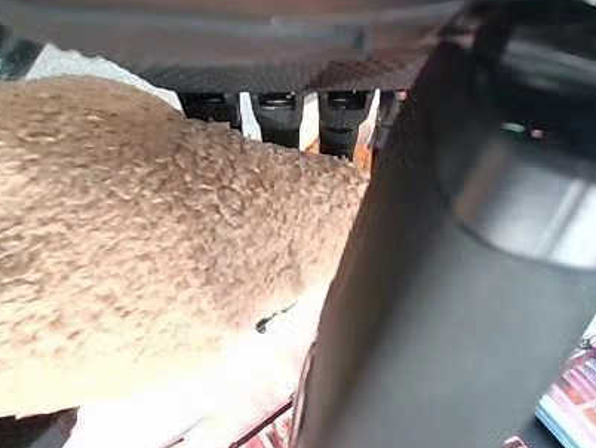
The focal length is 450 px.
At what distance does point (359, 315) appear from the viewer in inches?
2.73

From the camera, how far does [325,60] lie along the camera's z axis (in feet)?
0.23

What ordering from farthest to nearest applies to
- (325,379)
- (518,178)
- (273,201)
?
1. (273,201)
2. (325,379)
3. (518,178)

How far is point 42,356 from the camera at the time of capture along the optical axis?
91 millimetres

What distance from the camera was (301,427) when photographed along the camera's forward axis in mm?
88

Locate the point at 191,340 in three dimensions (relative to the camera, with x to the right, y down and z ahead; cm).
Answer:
(-2.4, 2.7, 10.5)

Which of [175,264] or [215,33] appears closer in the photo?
[215,33]

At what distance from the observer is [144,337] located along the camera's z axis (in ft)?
0.32

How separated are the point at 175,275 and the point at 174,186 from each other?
0.02 metres

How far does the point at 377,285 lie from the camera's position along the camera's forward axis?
0.215ft

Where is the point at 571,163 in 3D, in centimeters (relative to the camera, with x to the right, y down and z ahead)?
(3.0, -0.7, 5.0)

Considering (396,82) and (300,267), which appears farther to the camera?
(300,267)

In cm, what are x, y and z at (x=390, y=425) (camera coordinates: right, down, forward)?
(1.5, 3.1, 7.2)

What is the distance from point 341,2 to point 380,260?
3.5 centimetres

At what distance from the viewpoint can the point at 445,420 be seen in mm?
70

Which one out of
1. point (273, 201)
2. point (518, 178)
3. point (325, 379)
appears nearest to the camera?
point (518, 178)

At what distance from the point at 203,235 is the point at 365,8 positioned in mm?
62

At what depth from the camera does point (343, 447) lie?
7.8 centimetres

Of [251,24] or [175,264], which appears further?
[175,264]

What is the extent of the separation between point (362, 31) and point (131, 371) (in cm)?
8.5

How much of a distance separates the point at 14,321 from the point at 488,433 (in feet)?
0.29

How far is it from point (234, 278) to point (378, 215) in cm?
5.2

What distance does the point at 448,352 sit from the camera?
6.4cm
